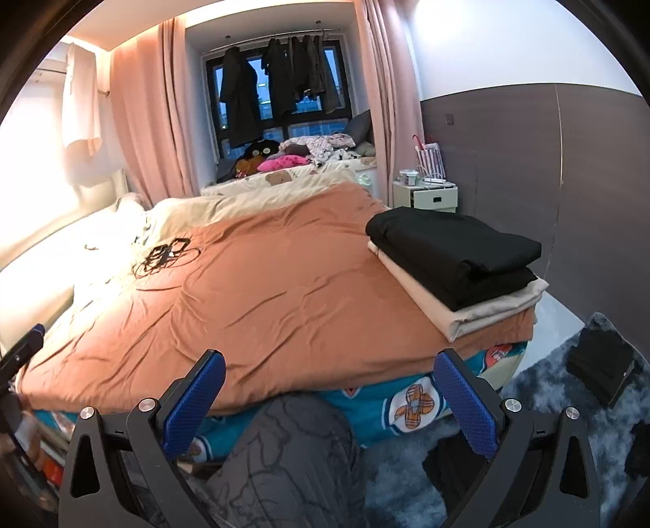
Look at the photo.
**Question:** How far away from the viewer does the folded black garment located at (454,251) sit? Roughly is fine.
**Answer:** 0.4 meters

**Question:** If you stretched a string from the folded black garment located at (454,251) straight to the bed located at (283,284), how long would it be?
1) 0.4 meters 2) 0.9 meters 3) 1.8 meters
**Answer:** 1

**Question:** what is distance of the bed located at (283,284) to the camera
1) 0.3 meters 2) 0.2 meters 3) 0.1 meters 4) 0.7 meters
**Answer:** 4

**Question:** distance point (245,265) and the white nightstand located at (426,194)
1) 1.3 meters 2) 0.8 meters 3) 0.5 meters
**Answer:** 1

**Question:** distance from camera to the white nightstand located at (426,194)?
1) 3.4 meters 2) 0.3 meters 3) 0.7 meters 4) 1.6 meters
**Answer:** 4

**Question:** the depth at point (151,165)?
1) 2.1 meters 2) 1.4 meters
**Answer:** 2

